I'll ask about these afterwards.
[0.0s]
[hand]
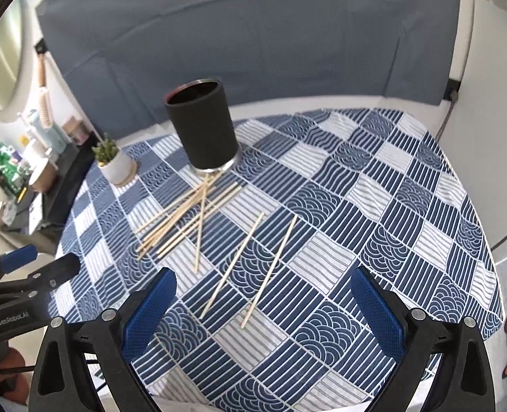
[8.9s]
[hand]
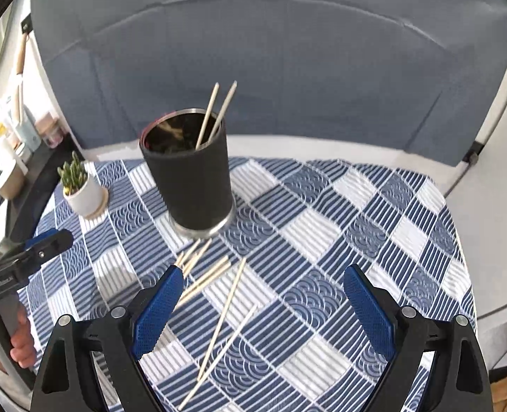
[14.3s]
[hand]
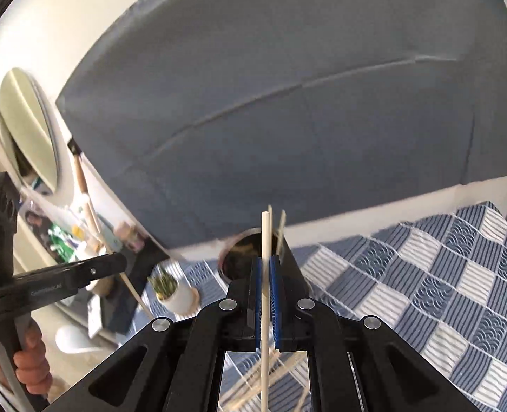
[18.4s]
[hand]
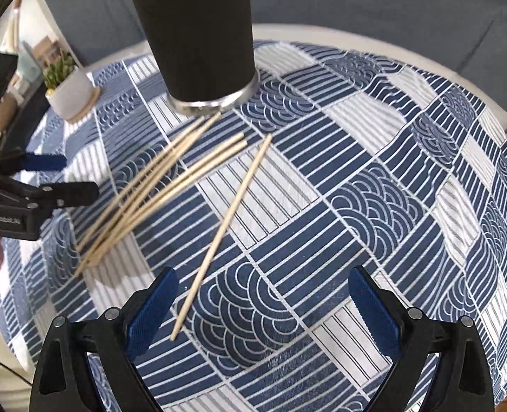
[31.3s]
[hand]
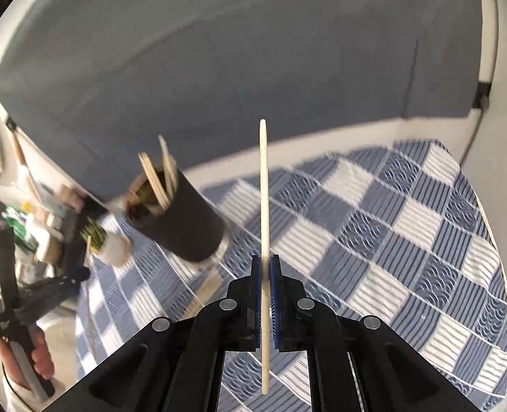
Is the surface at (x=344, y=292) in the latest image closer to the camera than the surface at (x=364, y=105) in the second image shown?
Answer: yes
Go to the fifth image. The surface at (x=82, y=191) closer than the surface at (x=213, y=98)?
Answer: no
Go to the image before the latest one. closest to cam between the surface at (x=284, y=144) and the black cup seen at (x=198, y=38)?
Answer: the black cup seen at (x=198, y=38)
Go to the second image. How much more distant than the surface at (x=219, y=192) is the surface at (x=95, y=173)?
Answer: 12.9 centimeters
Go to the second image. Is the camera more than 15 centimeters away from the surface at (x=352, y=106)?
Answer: yes
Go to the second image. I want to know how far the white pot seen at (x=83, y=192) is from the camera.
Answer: 29.8 centimeters
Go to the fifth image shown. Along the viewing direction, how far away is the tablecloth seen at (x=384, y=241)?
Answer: 28.8 centimeters
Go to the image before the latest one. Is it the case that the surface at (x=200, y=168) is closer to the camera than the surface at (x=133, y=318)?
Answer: no
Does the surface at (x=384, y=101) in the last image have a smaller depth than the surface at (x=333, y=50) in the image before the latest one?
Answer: no
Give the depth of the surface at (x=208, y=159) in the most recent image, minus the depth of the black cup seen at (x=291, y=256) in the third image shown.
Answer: 19.1 centimeters
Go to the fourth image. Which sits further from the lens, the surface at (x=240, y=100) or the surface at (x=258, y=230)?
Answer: the surface at (x=240, y=100)
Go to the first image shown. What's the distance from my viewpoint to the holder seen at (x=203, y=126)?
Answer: 33.1 centimeters
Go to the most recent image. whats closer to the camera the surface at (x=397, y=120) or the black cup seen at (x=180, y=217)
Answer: the black cup seen at (x=180, y=217)
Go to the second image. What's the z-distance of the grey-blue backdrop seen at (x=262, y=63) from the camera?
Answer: 32.2 centimeters
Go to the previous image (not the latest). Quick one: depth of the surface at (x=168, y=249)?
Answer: 16.2 centimeters
